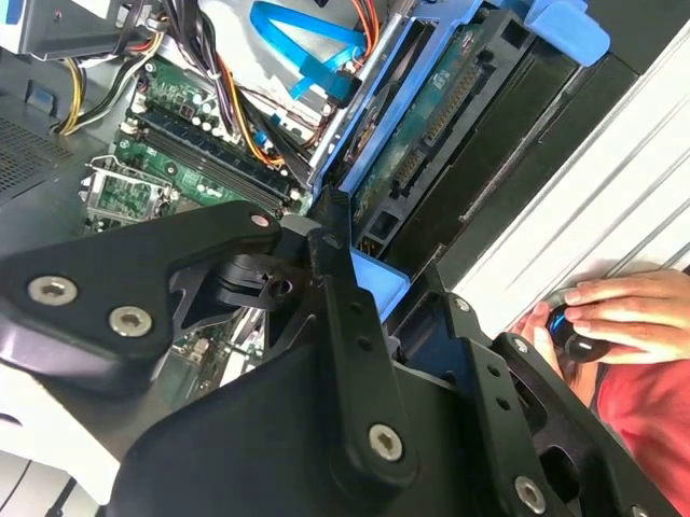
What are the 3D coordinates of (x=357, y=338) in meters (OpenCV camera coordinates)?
(0.003, 0.015, 0.081)

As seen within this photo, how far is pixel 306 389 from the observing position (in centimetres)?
7.4

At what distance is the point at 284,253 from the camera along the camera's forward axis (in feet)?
0.381

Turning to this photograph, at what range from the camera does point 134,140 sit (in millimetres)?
356

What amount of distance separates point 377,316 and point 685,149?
1.386 ft

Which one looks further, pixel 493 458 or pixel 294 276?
pixel 294 276

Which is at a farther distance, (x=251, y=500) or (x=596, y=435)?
(x=596, y=435)

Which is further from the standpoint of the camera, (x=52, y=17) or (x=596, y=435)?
(x=52, y=17)

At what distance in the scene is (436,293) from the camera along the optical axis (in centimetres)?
13.0

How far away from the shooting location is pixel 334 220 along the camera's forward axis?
0.129m

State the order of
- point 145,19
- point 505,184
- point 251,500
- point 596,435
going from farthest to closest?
point 145,19 > point 505,184 > point 596,435 > point 251,500

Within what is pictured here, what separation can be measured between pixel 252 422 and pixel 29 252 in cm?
4.4

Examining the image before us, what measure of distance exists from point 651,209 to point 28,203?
525mm

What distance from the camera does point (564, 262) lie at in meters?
0.434

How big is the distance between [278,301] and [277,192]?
0.273 metres

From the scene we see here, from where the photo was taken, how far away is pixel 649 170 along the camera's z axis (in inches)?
15.10

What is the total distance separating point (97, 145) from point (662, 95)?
1.587ft

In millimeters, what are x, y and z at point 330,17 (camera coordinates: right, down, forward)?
(-10, -187, 333)

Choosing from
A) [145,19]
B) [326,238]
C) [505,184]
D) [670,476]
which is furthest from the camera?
[670,476]

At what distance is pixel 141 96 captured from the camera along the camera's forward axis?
1.146ft

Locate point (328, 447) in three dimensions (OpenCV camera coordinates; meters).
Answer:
(-0.002, 0.029, 0.064)

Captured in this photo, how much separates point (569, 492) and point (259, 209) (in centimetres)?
9.7

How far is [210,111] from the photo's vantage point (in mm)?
350
